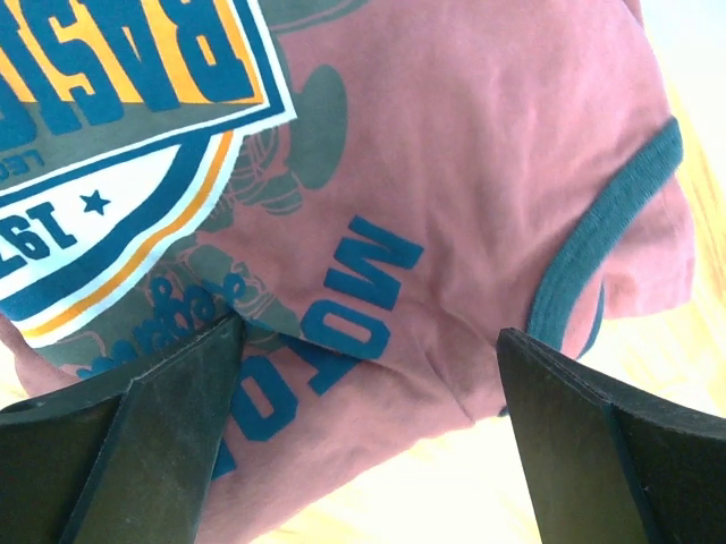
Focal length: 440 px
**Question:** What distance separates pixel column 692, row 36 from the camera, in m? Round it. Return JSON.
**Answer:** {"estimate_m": 0.18}

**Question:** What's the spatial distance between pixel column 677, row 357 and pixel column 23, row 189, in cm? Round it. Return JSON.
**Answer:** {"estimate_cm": 31}

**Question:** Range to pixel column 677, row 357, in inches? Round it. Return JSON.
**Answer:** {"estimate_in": 10}

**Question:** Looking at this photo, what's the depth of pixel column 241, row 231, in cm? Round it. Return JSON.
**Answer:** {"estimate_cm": 13}

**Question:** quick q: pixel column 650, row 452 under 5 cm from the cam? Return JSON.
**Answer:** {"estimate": false}

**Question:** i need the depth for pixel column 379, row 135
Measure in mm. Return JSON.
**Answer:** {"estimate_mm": 132}

